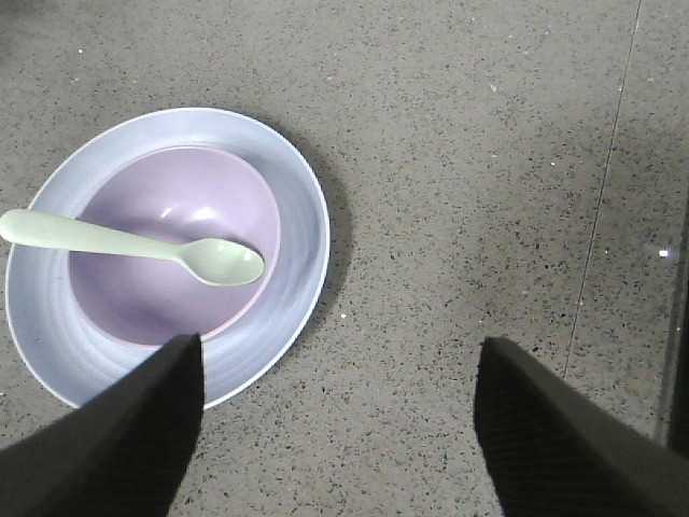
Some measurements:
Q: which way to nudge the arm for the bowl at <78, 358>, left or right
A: Left.
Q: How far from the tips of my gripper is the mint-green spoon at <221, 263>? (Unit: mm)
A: 256 millimeters.
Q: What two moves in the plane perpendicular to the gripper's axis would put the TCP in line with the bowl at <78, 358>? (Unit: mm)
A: 174 millimeters to the left and 127 millimeters down.
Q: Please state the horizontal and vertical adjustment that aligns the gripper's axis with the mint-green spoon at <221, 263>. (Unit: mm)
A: 82 millimeters to the left and 73 millimeters down.
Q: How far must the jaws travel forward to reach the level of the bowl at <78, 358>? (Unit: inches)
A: 7.9 inches.
